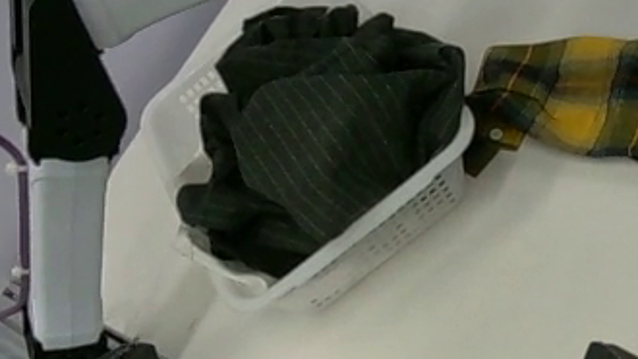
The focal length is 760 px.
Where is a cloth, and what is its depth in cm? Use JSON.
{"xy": [335, 109], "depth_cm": 57.8}
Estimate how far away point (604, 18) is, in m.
0.748
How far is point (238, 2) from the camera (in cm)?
105.4
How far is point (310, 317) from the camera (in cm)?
73.5
